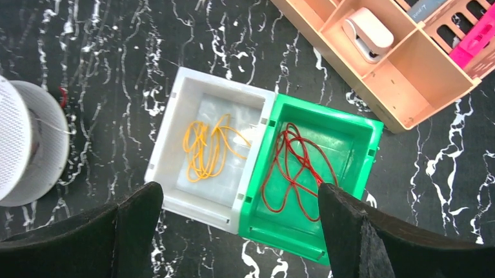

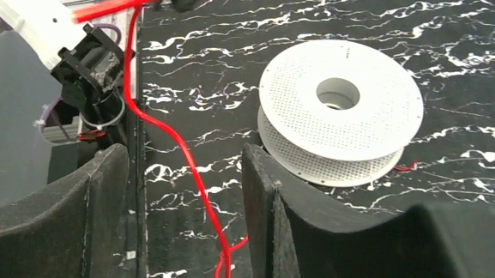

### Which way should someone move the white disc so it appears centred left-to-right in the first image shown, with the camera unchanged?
right

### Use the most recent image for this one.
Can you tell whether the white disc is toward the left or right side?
right

